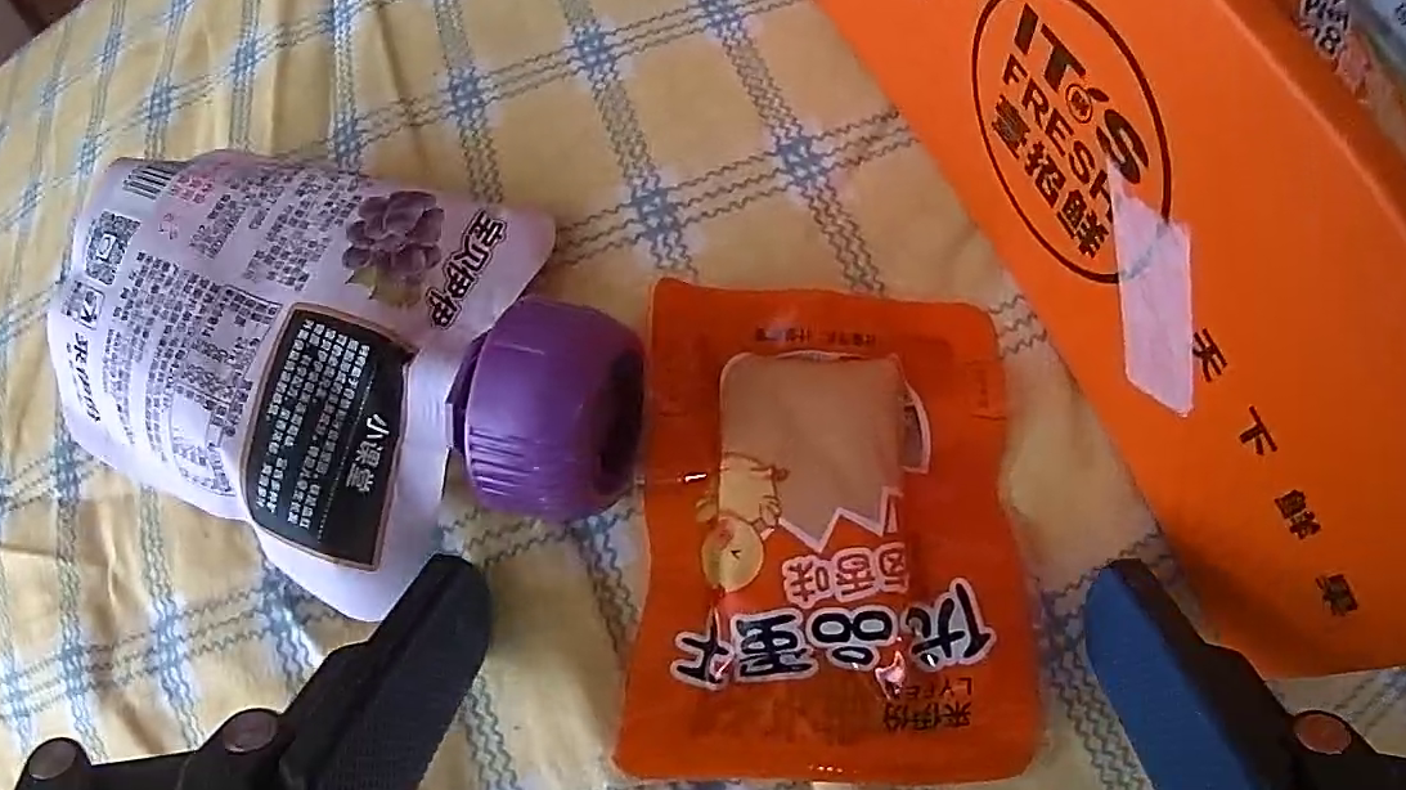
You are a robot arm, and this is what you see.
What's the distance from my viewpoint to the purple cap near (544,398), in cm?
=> Approximately 10.1 centimetres.
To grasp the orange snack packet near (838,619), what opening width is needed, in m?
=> Approximately 0.055 metres.
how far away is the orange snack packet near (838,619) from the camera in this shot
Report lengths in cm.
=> Approximately 10.5 centimetres.
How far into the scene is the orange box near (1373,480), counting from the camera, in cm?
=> Approximately 6.7 centimetres.
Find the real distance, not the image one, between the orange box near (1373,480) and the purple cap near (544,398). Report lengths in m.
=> Approximately 0.100 metres.
